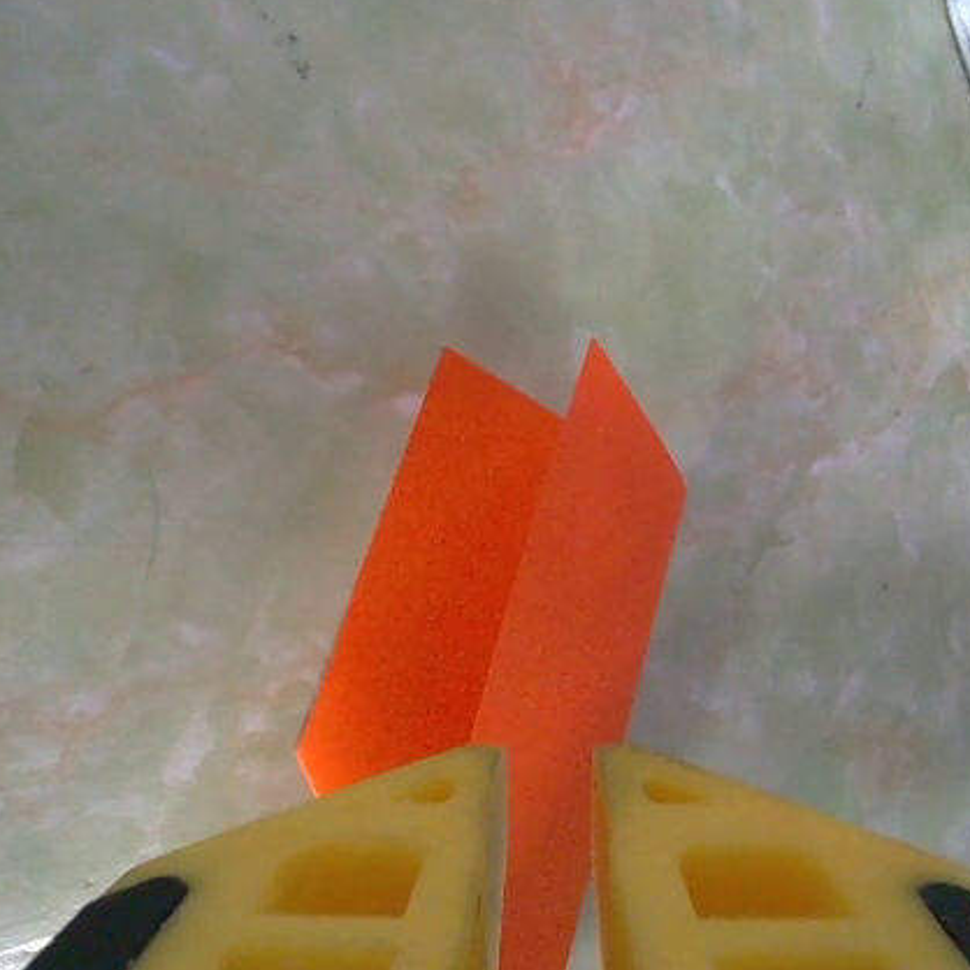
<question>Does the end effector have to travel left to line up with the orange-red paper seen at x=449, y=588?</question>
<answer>Yes.</answer>
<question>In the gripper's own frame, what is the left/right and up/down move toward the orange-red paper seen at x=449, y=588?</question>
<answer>Left by 1.0in, down by 2.7in.</answer>
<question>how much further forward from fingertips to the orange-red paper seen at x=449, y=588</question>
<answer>Around 4.4in.</answer>
